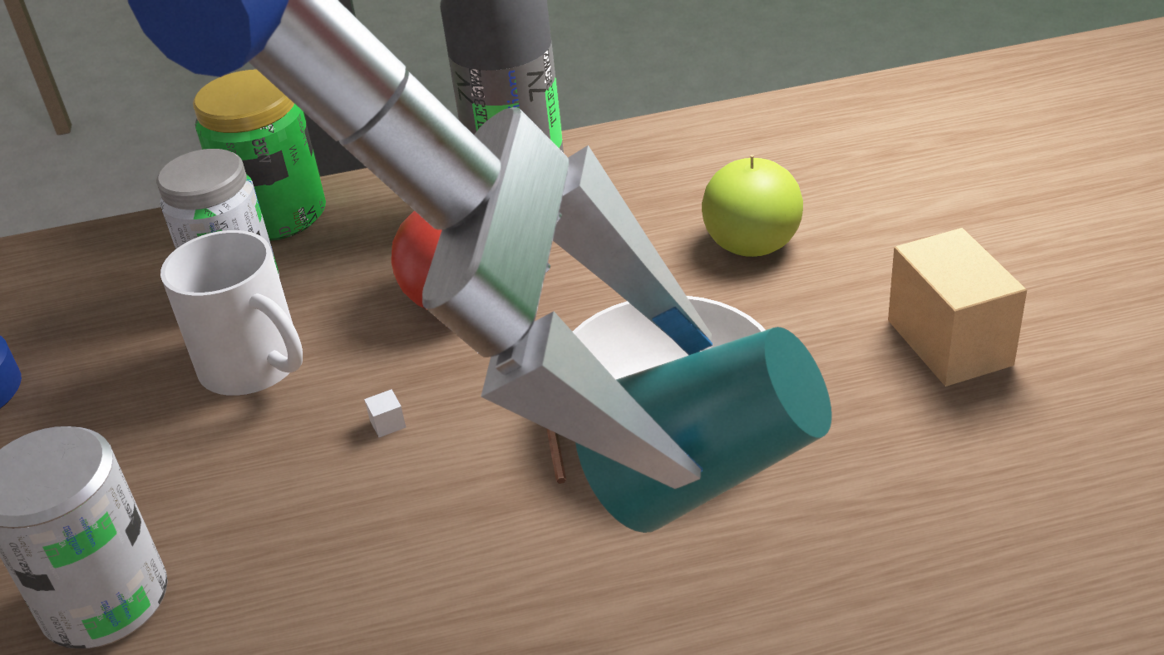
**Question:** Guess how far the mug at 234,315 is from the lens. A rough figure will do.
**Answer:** 0.84 m

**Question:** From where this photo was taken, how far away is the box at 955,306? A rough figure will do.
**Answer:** 0.79 m

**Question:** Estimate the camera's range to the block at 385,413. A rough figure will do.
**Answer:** 0.83 m

